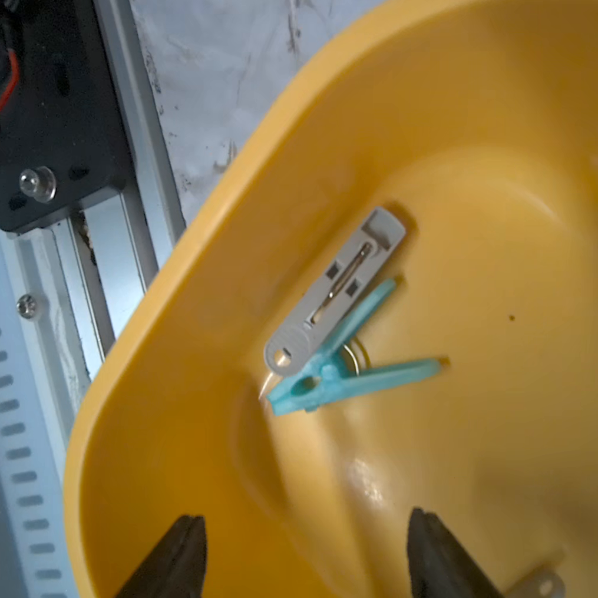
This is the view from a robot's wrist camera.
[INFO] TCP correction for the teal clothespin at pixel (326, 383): right 0.5 centimeters; up 1.2 centimeters
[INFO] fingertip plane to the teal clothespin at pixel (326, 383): 4.1 centimeters
